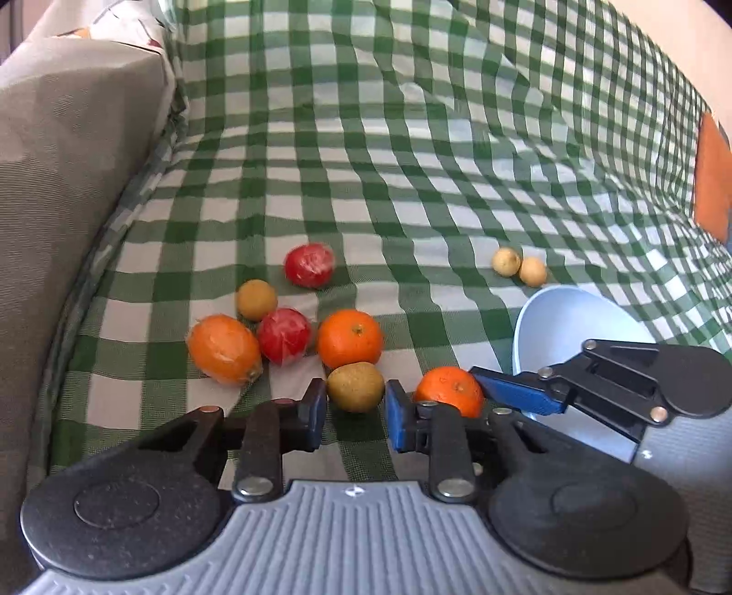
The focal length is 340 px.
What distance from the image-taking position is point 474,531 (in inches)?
1.87

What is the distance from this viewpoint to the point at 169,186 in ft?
0.922

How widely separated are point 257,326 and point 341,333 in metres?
0.050

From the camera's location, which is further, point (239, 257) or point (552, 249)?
point (552, 249)

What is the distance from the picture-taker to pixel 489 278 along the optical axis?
0.290 metres

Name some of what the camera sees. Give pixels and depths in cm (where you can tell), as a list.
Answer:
- oval orange fruit [224, 348]: 16.4 cm
- small yellow-brown fruit [356, 386]: 14.8 cm
- grey cushion [68, 182]
- small yellow fruit [256, 300]: 20.3 cm
- light blue bowl [571, 320]: 25.9 cm

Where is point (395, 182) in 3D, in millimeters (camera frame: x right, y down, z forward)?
(42, -136, 358)

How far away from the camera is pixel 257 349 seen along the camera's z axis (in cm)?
17.7

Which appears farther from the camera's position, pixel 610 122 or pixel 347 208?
pixel 610 122

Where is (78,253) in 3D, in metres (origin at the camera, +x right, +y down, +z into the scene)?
(-0.195, -0.036, 0.176)

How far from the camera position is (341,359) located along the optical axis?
18.6 centimetres

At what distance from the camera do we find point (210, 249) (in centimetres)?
24.3

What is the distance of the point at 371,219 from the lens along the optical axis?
1.003 feet

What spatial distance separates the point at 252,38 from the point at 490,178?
382 mm

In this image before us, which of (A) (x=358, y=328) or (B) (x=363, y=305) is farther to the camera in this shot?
(B) (x=363, y=305)

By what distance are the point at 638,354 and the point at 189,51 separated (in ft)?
1.832

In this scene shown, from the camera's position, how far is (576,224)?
398mm

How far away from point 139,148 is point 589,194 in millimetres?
618
